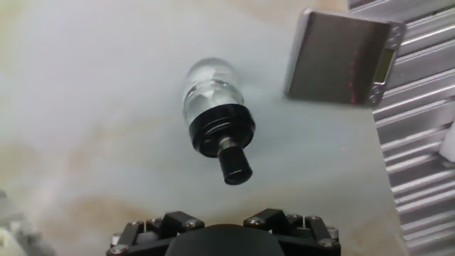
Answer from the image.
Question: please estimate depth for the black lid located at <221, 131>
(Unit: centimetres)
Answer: It's roughly 29.4 cm from the lens.

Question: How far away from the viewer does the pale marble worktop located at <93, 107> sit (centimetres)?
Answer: 40.9 cm or so.

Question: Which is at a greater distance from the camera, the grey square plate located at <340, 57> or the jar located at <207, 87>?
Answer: It's the grey square plate.

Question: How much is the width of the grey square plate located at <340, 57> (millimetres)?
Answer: 125 mm

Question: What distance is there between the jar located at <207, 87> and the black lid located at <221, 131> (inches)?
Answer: My estimate is 2.0 in.

